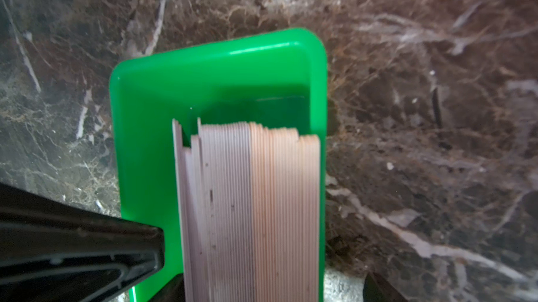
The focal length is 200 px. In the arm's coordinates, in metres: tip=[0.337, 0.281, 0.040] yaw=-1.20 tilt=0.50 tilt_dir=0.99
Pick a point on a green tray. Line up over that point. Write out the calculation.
Green tray: at (178, 80)
Where the gripper would land: (273, 284)
Gap right in the image ≈ -0.043 m
Gap up in the image ≈ 0.090 m
Image right, in the arm's axes = (cos(yaw), sin(yaw)) = (cos(-1.20), sin(-1.20)) = (0.362, -0.932)
Image up, in the arm's axes = (-sin(yaw), cos(yaw)) = (0.932, 0.362)
Move = gap right × image right + gap up × image up = -0.043 × (0.362, -0.932) + 0.090 × (0.932, 0.362) = (0.068, 0.073) m
New position = tip + move = (0.337, 0.281) + (0.068, 0.073) = (0.405, 0.354) m
Distance to move = √(0.068² + 0.073²) = 0.100 m
Lined up already (within 0.02 m)? 0.100 ≥ 0.02, so no
